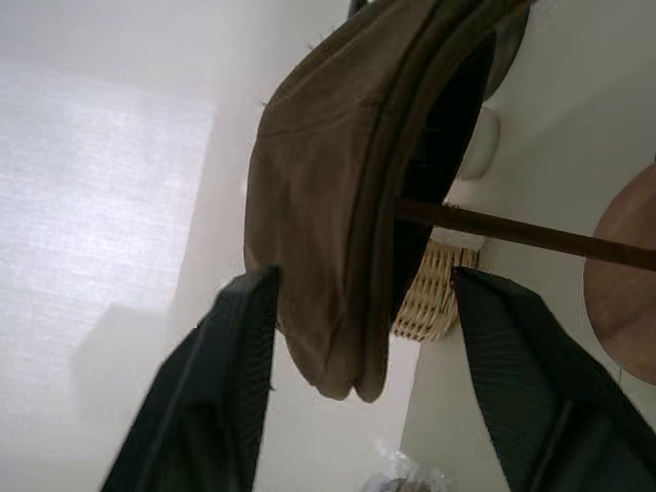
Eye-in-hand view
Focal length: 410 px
* **depth reading for pixel (374, 379):** 113 mm
* **more distant of pixel (317, 152) / pixel (141, 147):** pixel (141, 147)
* **pixel (366, 217) camera distance:** 96 mm
* **lens-to-pixel (15, 220) distance:** 622 mm
* **viewer distance to pixel (38, 109):** 615 mm
* **pixel (272, 183) camera range:** 145 mm
* **3D dist pixel (374, 379) to pixel (15, 220):** 717 mm
